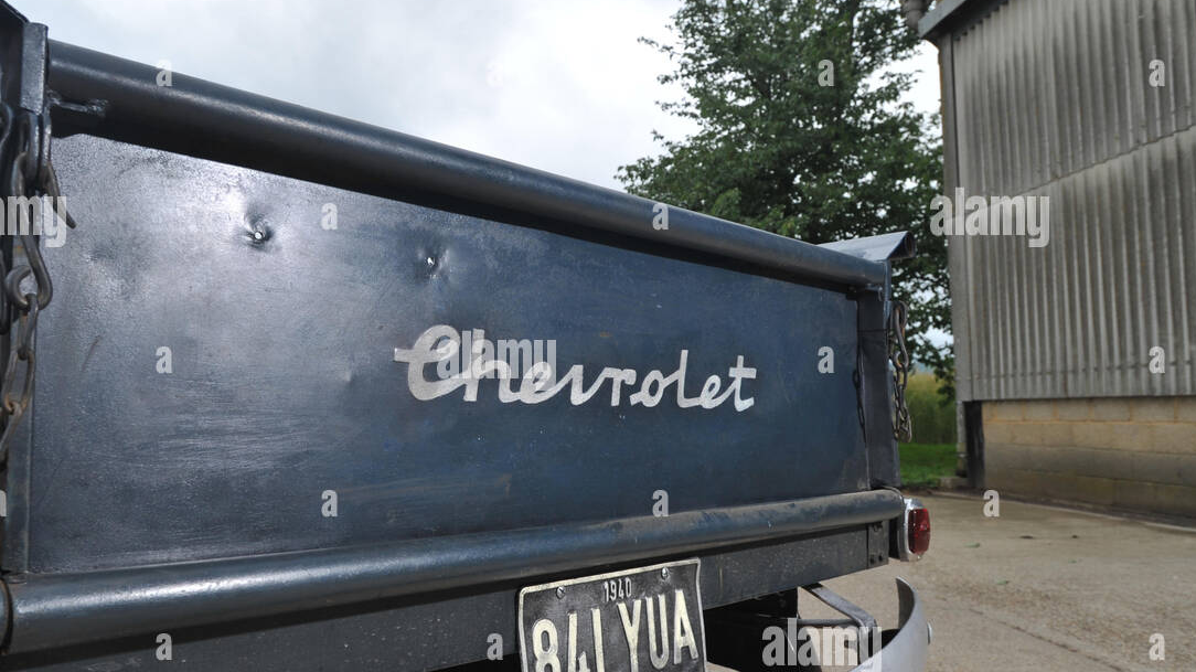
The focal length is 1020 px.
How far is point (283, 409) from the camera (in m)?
1.042
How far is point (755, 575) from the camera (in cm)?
150.0
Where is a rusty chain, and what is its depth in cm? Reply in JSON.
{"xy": [9, 266], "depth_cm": 84.5}
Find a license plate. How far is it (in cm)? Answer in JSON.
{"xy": [609, 644], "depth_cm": 126.1}
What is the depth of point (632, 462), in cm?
134.9
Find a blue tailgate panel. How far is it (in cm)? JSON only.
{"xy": [349, 398], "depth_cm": 108.9}
